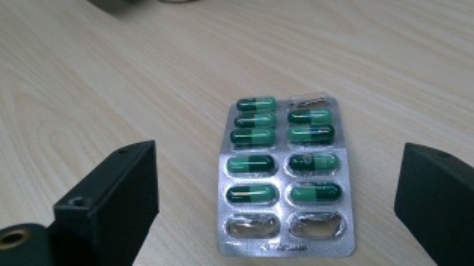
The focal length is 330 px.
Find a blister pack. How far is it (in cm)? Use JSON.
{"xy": [283, 208], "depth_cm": 13.8}
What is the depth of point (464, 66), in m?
0.17
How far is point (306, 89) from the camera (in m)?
0.18
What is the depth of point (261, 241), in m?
0.14
